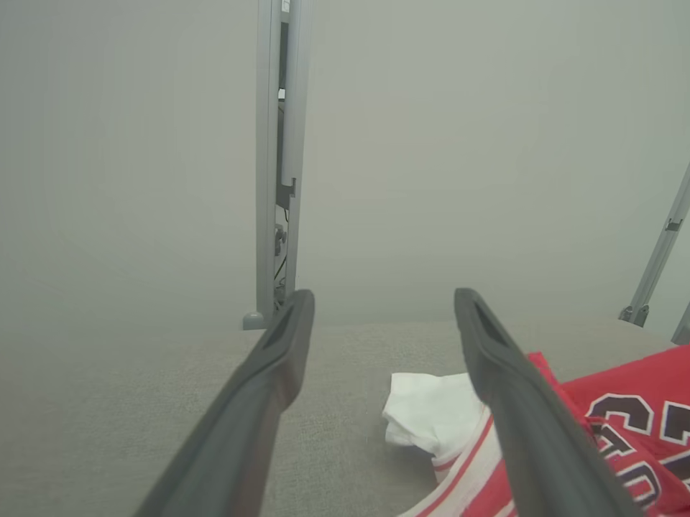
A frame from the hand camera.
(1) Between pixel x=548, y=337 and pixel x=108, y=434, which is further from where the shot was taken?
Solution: Pixel x=548, y=337
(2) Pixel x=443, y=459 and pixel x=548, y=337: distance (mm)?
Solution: 317 millimeters
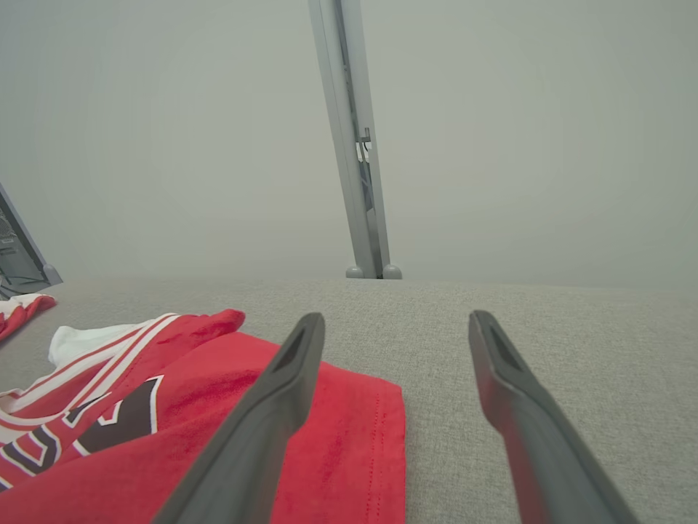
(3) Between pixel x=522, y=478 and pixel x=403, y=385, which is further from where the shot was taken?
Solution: Pixel x=403, y=385
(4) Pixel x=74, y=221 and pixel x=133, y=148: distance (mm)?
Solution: 338 millimeters
